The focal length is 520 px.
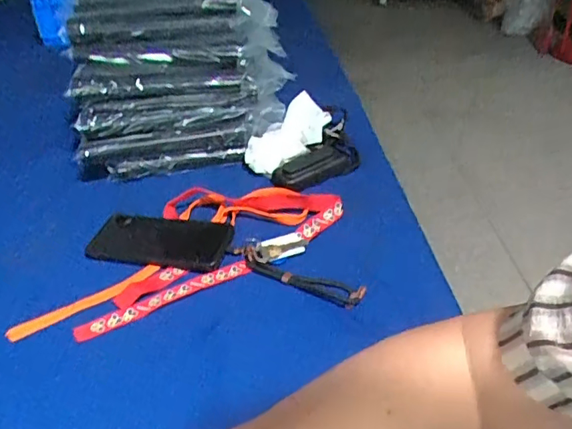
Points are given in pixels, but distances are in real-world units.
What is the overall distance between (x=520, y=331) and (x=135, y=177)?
58.1 centimetres

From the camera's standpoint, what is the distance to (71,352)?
1.658 feet

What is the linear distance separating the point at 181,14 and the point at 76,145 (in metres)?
0.28

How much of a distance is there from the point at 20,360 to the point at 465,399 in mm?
408

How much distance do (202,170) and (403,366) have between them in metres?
0.51

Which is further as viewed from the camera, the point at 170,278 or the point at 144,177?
the point at 144,177

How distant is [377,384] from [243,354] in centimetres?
22.1

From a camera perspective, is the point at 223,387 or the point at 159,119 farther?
the point at 159,119

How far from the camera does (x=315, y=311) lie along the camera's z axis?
534 millimetres

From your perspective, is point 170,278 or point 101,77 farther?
point 101,77

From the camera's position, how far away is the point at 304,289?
552 millimetres

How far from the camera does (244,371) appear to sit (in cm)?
53.0

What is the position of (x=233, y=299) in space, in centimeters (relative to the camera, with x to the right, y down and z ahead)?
(-5.6, 9.0, 55.1)

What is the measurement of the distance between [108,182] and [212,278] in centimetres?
26.9

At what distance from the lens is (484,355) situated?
337 millimetres

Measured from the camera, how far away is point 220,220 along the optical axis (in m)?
0.66

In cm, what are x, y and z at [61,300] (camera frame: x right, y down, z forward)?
(-24.6, 9.4, 56.4)

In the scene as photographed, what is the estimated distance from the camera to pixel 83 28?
0.71 m

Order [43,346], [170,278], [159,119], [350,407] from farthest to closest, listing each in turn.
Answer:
1. [159,119]
2. [170,278]
3. [43,346]
4. [350,407]

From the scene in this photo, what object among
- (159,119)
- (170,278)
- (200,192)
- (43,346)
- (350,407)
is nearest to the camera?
(350,407)

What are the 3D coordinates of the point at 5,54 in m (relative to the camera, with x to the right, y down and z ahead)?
(-0.372, -0.212, 0.682)

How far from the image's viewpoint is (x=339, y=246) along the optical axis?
628mm

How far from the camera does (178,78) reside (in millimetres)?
737
